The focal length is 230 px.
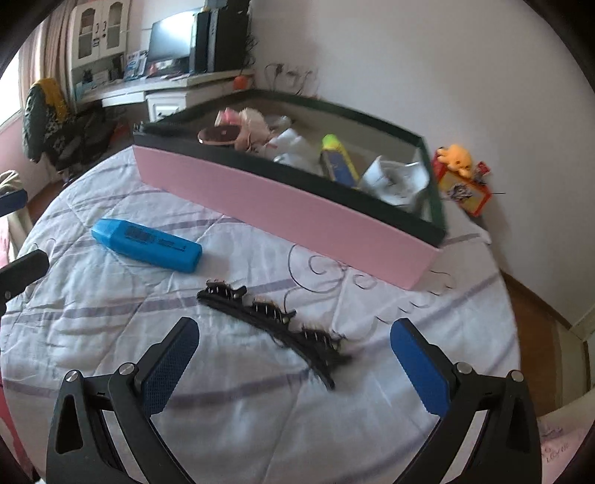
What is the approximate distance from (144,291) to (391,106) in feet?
4.031

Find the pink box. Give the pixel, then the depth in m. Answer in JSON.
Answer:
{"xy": [283, 201], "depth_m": 0.146}

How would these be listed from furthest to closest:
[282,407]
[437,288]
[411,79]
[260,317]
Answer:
1. [411,79]
2. [437,288]
3. [260,317]
4. [282,407]

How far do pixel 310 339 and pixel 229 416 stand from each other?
5.8 centimetres

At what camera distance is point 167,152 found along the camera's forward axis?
15.5cm

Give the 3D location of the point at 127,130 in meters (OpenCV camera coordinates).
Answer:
(-1.615, -1.222, 1.564)

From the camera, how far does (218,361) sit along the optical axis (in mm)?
107

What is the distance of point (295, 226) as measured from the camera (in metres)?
0.156

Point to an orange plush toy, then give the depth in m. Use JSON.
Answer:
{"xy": [456, 158], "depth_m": 0.770}

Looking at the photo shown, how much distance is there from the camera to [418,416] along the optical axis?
92 millimetres

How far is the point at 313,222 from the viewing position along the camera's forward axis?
0.483 feet

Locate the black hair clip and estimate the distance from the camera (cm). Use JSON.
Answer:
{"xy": [275, 320], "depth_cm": 12.0}

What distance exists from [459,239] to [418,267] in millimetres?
121

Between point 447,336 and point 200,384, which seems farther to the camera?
point 447,336

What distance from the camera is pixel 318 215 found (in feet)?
0.467

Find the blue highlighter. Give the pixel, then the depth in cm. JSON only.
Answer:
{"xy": [147, 246], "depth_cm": 13.3}

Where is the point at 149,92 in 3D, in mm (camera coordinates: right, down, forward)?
(-688, -778, 731)

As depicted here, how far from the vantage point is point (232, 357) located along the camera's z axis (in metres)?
0.110

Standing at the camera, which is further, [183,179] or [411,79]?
[411,79]

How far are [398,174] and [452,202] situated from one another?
15.0 cm

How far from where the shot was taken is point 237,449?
0.253 ft
